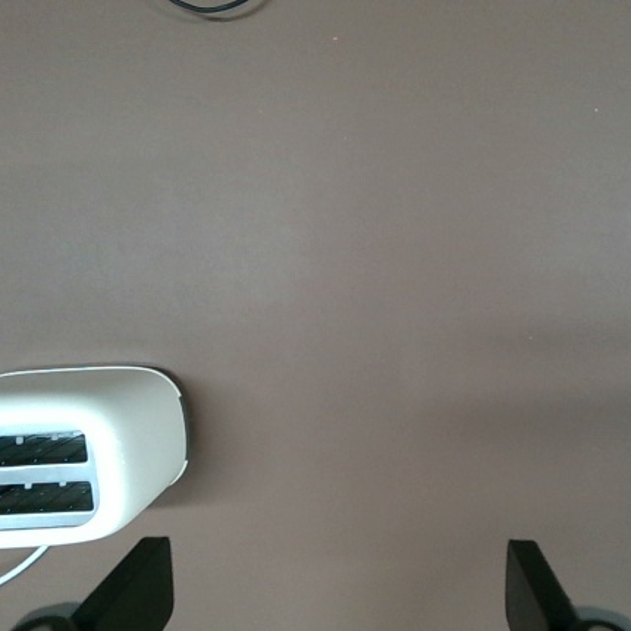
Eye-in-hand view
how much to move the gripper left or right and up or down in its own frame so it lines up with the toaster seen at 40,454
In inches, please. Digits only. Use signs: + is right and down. [-11.4, 2.1]
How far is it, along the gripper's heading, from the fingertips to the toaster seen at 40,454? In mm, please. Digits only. 339
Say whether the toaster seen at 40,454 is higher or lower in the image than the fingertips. higher
